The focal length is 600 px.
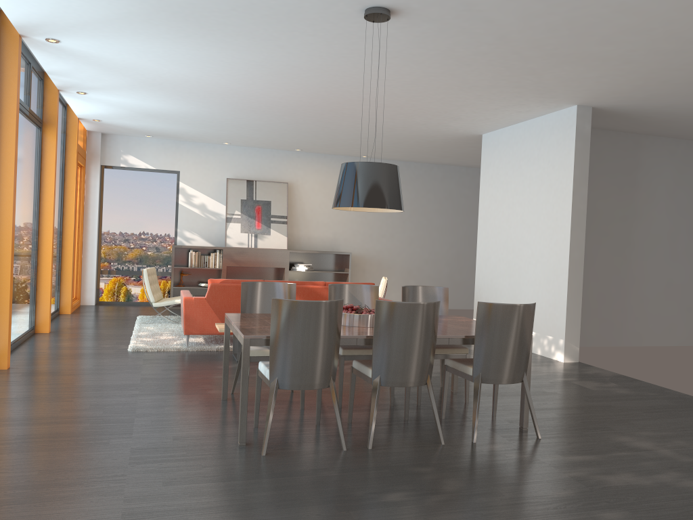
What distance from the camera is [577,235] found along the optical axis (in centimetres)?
736

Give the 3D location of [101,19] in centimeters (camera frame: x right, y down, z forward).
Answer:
(-209, -201, 512)

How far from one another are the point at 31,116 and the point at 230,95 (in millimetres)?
2331

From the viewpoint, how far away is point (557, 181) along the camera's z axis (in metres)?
7.60

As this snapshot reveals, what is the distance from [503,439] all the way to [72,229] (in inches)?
310

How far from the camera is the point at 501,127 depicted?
29.0 feet

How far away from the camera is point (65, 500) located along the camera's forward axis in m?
2.97

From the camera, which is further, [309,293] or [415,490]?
[309,293]

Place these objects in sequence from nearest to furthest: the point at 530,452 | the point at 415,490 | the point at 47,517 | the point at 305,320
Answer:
1. the point at 47,517
2. the point at 415,490
3. the point at 305,320
4. the point at 530,452

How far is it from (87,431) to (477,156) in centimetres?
935

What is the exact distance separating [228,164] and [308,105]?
4.13m

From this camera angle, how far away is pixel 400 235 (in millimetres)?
12833

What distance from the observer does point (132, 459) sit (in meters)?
3.54

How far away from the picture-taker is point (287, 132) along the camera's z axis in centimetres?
1003

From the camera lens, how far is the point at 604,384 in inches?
245

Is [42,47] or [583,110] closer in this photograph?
[42,47]

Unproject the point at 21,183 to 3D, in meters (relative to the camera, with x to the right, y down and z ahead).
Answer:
(-3.68, -0.81, 6.79)

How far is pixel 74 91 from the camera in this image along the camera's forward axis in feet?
25.5

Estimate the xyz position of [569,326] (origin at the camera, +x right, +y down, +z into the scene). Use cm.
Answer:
(274, 88, 736)

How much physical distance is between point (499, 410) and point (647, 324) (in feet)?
16.9

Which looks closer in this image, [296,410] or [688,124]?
[296,410]

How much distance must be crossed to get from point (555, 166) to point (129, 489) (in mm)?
6365

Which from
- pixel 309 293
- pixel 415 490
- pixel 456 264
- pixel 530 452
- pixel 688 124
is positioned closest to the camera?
pixel 415 490
